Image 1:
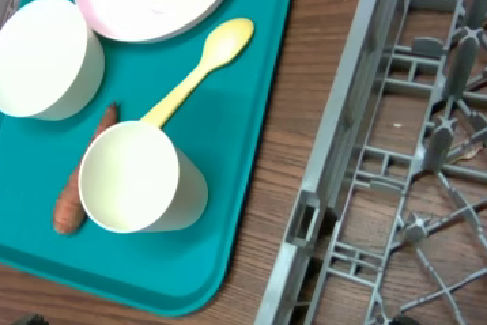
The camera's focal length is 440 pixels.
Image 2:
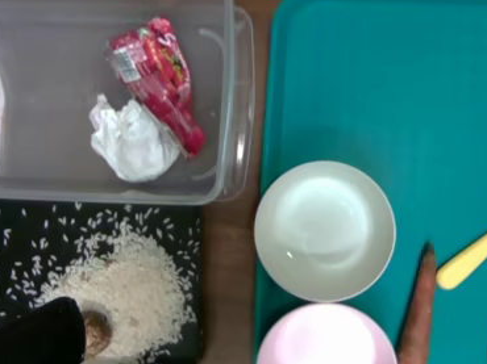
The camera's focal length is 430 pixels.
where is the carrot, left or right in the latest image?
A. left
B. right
B. right

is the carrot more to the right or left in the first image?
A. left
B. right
A. left

